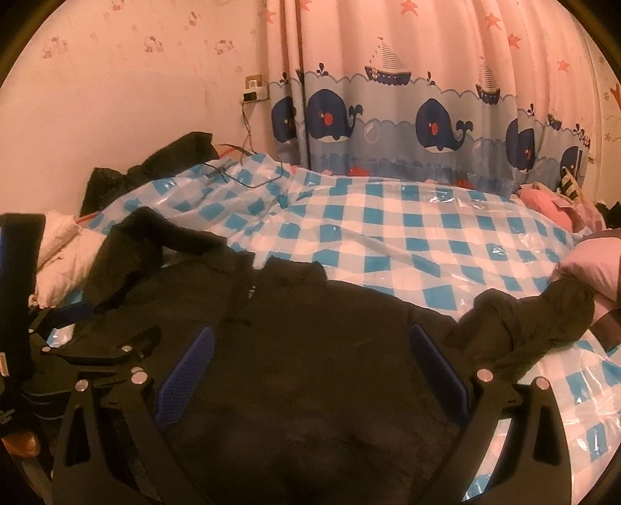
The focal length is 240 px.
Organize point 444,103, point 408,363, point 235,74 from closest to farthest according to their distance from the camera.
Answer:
point 408,363, point 444,103, point 235,74

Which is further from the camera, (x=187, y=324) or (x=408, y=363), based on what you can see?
(x=187, y=324)

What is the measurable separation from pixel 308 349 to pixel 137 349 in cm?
20.2

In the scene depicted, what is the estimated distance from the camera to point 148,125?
2.326 feet

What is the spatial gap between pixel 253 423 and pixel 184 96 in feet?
4.226

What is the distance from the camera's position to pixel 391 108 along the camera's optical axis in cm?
78.3

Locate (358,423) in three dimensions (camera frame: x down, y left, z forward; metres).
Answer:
(0.149, -0.043, 0.179)

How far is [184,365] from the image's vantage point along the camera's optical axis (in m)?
0.077

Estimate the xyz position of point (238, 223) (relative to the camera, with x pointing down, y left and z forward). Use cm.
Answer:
(-10.4, 20.5, 65.1)

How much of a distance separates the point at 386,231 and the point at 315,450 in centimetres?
54.2

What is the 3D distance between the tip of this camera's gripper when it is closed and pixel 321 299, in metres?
0.241

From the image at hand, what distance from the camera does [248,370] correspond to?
0.246 meters

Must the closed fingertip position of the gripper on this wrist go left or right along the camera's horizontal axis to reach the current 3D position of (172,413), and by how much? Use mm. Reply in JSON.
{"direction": "left", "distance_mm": 50}

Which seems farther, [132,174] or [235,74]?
[235,74]

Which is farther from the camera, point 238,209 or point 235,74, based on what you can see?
point 235,74

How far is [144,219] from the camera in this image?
0.389 m

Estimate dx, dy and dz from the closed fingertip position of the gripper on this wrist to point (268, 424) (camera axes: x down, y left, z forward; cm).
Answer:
(11.8, 4.1, 5.5)

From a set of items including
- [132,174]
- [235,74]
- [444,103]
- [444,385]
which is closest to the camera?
[444,385]

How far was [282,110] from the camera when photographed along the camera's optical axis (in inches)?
35.66

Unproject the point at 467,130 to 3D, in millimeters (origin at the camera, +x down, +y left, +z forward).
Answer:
(-535, -649, 717)

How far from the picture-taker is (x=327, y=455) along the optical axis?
0.498 feet

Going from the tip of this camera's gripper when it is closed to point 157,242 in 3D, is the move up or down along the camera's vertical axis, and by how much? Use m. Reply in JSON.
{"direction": "up", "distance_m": 0.078}

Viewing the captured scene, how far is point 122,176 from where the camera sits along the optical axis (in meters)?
0.547

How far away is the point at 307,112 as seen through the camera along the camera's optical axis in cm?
84.3

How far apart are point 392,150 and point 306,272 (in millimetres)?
741

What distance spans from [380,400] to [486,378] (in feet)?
0.555

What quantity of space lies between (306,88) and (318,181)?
41.4 cm
